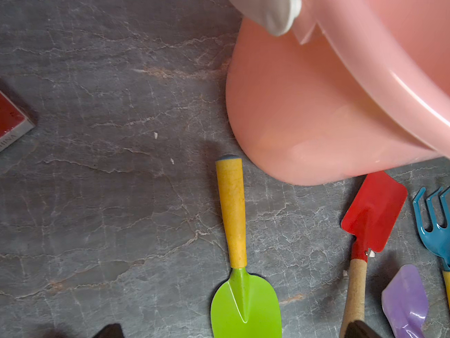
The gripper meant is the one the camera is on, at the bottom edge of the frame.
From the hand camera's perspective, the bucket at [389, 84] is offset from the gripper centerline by 8.6 centimetres up.
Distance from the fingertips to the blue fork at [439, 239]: 37.6 centimetres.
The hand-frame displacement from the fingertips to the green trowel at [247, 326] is 1.3 centimetres to the right, 12.1 centimetres down and 9.3 centimetres forward.
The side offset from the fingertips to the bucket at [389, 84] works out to 5.3 centimetres to the right.
